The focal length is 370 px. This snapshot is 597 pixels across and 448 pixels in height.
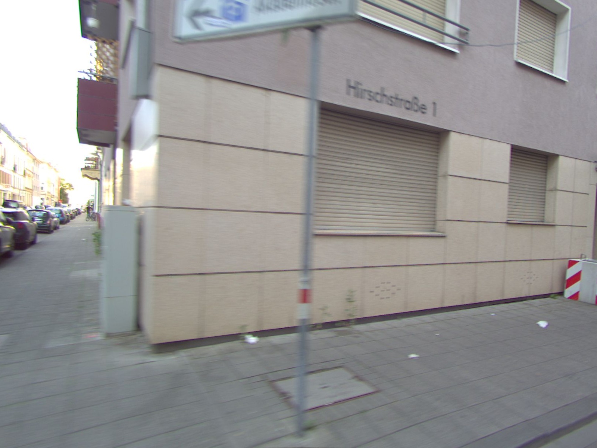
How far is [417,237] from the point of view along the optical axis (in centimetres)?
545

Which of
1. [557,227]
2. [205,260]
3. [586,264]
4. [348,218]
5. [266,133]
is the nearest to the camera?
[205,260]

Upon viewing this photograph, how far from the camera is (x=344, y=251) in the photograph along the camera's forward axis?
480 cm

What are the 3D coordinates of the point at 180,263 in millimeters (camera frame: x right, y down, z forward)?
(-1209, 393, 3800)

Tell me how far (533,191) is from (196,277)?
6941 millimetres

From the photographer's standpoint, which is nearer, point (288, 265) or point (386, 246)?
point (288, 265)

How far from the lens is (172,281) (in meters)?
3.74

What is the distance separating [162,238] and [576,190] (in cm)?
841

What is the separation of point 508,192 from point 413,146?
2.63 meters

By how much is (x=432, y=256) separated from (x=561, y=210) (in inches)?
154

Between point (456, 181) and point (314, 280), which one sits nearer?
point (314, 280)

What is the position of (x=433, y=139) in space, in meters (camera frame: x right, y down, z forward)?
(2.18, -1.31, 5.90)

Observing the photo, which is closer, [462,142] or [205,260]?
[205,260]

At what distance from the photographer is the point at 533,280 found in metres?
7.17

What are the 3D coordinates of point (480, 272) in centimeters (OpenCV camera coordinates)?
(314, 80, 627)

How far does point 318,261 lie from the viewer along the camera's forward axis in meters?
4.61

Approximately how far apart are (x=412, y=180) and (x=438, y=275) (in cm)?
150

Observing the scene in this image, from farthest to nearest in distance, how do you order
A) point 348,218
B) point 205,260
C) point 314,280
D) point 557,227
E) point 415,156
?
point 557,227, point 415,156, point 348,218, point 314,280, point 205,260

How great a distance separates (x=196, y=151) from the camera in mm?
3829

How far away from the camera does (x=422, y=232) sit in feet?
19.3

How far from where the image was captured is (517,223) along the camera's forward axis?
6.67 meters

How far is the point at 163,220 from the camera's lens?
372cm

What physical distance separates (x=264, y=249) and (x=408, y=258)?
7.57 feet
